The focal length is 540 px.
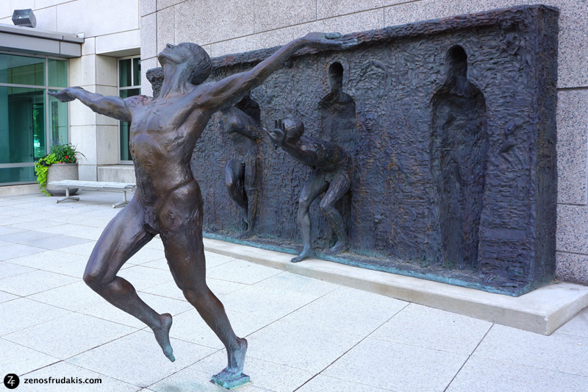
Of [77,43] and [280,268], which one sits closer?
[280,268]

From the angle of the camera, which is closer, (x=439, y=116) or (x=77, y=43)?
(x=439, y=116)

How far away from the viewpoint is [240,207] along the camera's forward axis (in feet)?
23.9

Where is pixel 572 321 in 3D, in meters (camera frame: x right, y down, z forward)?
(2.37, 1.07, 4.60)

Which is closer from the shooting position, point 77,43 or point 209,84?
point 209,84

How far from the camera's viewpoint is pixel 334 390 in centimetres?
331

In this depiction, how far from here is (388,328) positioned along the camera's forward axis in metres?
4.39

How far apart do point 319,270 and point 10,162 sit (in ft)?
39.1

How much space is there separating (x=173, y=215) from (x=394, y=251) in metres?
3.13

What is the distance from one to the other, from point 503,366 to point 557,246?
2.18 metres

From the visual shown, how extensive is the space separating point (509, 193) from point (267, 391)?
294cm

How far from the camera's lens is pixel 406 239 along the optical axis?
565 centimetres

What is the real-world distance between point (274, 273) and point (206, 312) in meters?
2.74

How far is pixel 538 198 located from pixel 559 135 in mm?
824

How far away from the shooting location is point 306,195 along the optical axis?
6.21 meters

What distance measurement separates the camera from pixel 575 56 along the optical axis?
514cm

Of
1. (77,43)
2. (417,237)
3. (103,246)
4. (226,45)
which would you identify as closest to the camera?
(103,246)

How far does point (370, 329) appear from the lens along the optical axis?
4355mm

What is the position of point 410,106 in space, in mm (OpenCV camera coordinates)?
(1194, -919, 5535)

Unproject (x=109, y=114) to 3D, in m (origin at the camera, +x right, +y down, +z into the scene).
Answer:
(-1.24, -0.55, 3.63)

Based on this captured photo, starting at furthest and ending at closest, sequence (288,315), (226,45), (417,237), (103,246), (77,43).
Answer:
(77,43) > (226,45) > (417,237) > (288,315) > (103,246)

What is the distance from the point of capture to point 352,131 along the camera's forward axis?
6352 millimetres

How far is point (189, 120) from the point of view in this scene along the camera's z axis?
3277 millimetres
